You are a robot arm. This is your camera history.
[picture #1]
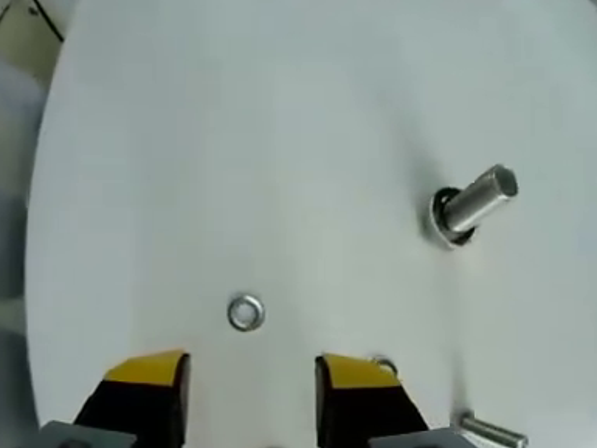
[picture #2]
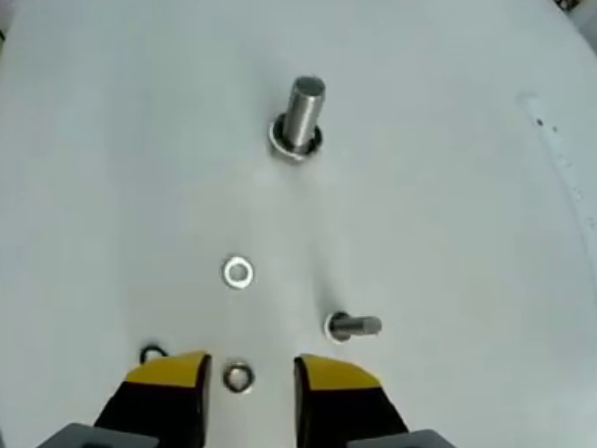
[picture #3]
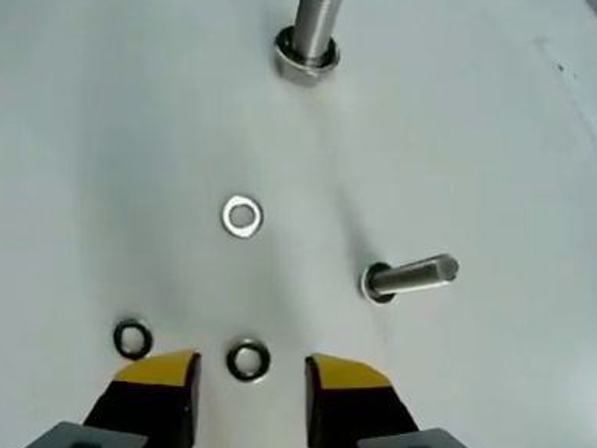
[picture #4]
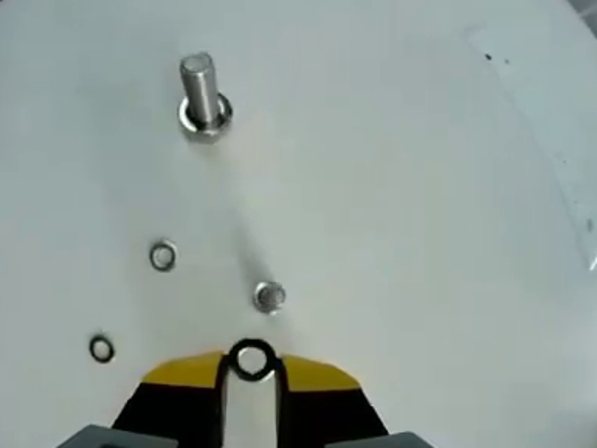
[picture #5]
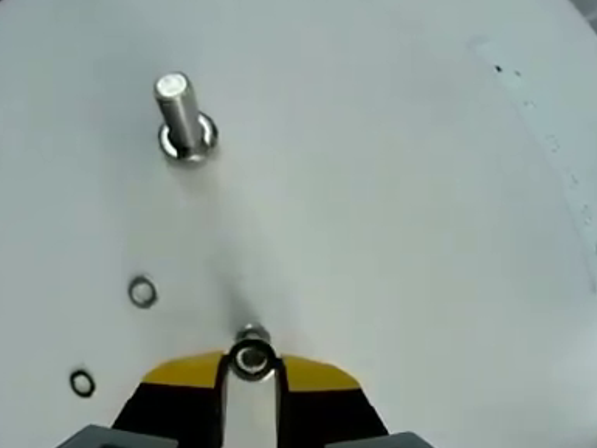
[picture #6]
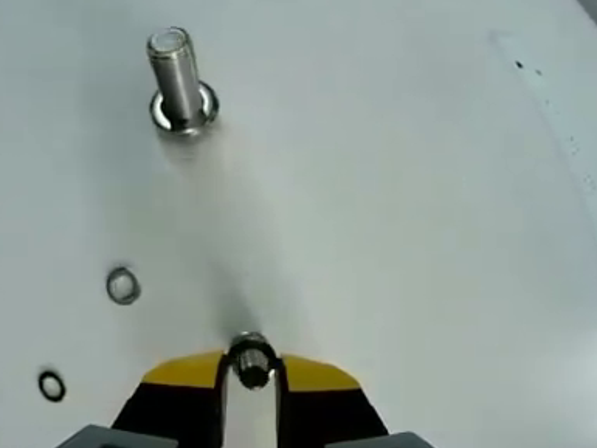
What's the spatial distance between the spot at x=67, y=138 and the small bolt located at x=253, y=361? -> 6.4 in
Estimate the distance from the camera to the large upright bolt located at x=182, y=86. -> 5.1 in
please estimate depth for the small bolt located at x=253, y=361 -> 4.4 in
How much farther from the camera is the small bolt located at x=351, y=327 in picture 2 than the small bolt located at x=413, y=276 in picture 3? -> 2.3 in
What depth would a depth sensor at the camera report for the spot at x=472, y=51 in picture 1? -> 9.7 in
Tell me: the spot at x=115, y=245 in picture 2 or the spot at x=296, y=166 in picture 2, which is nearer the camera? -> the spot at x=115, y=245 in picture 2
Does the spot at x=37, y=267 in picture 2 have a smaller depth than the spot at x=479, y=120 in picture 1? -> yep
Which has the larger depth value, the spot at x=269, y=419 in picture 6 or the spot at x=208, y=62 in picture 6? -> the spot at x=208, y=62 in picture 6
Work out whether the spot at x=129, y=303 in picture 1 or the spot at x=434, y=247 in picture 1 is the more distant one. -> the spot at x=434, y=247 in picture 1
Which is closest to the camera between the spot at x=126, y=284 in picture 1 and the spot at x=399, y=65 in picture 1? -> the spot at x=126, y=284 in picture 1
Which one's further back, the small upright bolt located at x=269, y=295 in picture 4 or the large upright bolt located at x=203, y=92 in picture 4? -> the small upright bolt
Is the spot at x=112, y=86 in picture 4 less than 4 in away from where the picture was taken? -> nope
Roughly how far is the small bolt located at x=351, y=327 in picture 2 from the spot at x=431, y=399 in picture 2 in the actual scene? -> 3.8 in
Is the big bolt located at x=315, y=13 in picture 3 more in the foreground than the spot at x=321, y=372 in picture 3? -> nope
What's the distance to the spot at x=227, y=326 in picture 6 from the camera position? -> 5.9 in
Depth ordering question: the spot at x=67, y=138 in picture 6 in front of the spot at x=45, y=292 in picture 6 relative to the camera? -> nope
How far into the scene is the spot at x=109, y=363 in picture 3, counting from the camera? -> 4.7 in
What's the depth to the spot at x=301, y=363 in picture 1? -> 6.2 in
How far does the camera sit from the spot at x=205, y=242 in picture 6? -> 6.2 in
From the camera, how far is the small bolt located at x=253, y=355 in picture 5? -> 4.7 in
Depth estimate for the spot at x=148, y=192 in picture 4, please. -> 7.9 in
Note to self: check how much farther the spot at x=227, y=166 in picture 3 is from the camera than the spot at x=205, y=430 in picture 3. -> 1.2 in
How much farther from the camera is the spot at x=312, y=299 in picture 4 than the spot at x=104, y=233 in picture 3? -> 2.7 in
